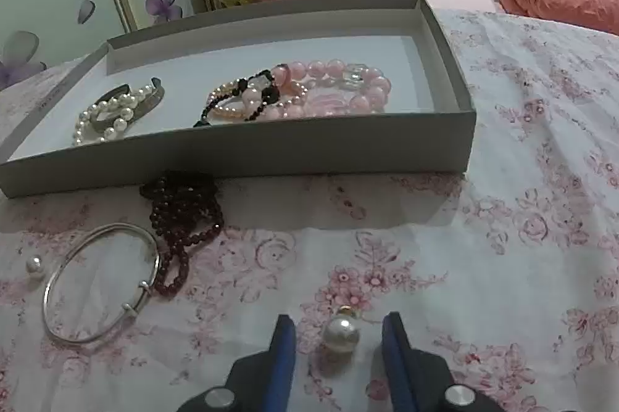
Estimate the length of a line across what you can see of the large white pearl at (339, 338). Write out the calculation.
Real size: about 1.3 cm
Opposite edges: (333, 351), (350, 316)
Size in pixels = sqrt((350 - 333)^2 + (351 - 316)^2) = 39 px
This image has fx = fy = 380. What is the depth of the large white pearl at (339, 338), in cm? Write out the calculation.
Distance = focal length * real size / size in pixels = 380 * 1.3 / 39 = 12.7 cm
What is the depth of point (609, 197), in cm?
16.0
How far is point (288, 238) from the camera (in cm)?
16.2
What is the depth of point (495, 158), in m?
0.18
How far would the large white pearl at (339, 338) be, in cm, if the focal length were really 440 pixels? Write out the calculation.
Distance = focal length * real size / size in pixels = 440 * 1.3 / 39 = 14.7 cm
